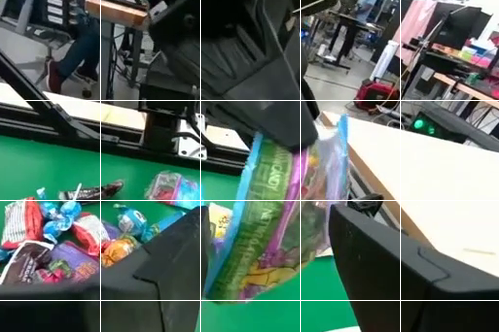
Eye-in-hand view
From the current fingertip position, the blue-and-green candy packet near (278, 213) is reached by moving 0.2 inches right, 0.2 inches up and 0.0 inches back.
